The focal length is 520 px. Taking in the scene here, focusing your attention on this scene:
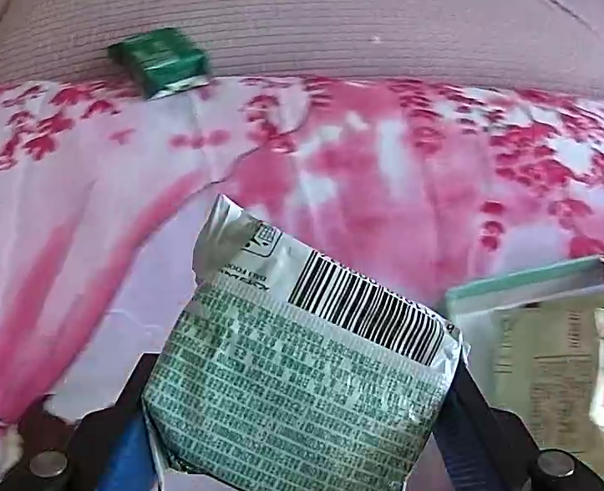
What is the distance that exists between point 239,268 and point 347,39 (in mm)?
297

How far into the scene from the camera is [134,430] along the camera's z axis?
0.091 metres

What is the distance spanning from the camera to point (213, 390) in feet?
0.318

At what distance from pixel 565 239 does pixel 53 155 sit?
30.4 centimetres

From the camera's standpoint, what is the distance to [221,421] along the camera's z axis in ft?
0.313

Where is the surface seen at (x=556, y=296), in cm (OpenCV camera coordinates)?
(13.4, 2.7, 24.6)

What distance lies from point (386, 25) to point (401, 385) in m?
0.329

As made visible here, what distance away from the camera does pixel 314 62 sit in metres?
0.346

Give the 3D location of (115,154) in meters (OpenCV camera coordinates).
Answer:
(-0.105, -0.051, 0.274)

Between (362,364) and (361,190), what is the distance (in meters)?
0.186

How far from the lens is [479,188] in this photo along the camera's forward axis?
286 millimetres

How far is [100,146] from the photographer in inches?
10.83

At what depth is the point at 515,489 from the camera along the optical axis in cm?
7.2

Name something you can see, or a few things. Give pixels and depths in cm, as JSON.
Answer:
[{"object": "green-printed foil snack packet", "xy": [299, 395], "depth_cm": 9.8}, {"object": "small green box", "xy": [161, 60], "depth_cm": 28.7}, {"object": "cartoon-print pink blanket", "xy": [48, 261], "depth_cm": 23.8}]

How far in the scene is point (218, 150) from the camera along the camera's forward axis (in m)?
0.282

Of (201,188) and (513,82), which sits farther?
(513,82)

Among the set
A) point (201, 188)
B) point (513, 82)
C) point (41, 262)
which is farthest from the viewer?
point (513, 82)

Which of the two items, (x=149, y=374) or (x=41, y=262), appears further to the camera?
(x=41, y=262)
